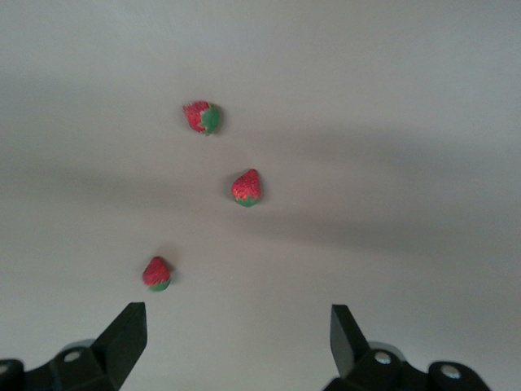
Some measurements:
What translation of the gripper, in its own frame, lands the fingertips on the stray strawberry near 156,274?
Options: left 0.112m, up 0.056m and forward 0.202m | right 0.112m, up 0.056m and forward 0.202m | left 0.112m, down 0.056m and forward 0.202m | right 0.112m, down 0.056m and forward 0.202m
left 0.112m, down 0.056m and forward 0.202m
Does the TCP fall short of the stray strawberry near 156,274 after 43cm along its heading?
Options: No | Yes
No
